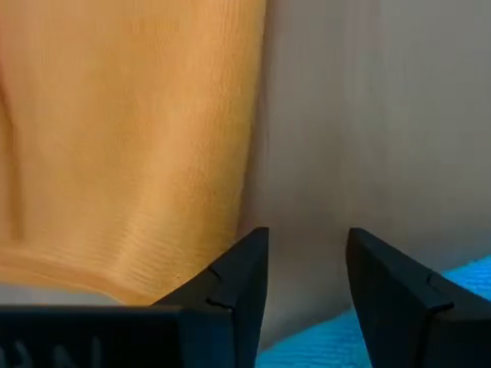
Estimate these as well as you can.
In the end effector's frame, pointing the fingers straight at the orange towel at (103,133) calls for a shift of 7.4 centimeters left and 3.3 centimeters up.
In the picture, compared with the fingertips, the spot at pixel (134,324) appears lower.
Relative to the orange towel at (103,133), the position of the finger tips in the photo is lower.
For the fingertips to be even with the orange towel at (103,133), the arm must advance 2.2 centimeters.
